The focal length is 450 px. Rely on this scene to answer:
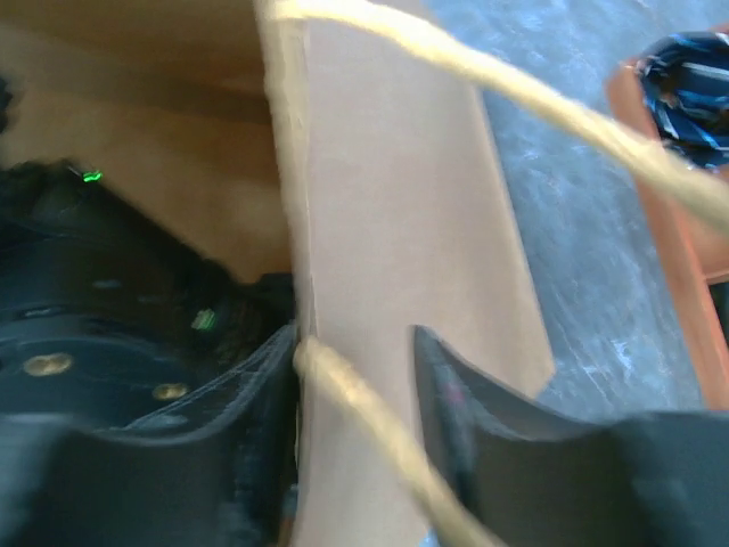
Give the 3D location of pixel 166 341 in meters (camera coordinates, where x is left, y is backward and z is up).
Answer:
(0.039, -0.088, -0.013)

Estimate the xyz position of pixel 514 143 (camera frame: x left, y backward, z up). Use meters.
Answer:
(-0.135, -0.395, 0.117)

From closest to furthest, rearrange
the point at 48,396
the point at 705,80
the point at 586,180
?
the point at 48,396 → the point at 705,80 → the point at 586,180

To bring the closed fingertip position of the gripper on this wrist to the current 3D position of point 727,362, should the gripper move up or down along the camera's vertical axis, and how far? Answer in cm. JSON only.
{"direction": "down", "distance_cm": 4.3}

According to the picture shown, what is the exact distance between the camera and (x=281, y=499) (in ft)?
0.322

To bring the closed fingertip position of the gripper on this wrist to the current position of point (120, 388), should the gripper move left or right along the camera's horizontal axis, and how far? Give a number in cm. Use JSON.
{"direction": "left", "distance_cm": 4.2}

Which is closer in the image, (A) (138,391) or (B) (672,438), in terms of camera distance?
(B) (672,438)

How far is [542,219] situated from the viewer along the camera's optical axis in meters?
0.391

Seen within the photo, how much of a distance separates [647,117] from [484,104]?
0.130 meters

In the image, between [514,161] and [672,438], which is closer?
[672,438]

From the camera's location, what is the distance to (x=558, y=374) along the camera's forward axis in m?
0.390

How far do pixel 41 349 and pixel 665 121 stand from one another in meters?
0.393

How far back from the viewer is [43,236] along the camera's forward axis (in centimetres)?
10.7

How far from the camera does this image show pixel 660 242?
361 mm

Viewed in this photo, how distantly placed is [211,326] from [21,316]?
0.297 feet

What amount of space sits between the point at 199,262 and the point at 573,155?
1.113 ft

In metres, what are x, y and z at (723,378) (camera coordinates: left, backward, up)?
(-0.267, -0.325, -0.077)

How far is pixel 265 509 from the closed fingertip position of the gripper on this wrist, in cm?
7.2

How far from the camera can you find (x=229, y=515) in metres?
0.064

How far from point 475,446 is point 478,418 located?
0.040ft

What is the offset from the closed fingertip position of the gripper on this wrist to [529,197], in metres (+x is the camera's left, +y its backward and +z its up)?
(-0.149, -0.244, 0.089)

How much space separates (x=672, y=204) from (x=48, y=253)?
38.0 cm

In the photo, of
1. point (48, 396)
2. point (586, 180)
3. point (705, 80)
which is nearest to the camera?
point (48, 396)

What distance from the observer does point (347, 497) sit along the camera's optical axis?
0.513 ft

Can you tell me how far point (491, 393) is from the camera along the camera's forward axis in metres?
0.088

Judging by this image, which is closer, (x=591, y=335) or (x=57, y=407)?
(x=57, y=407)

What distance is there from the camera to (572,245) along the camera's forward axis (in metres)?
0.386
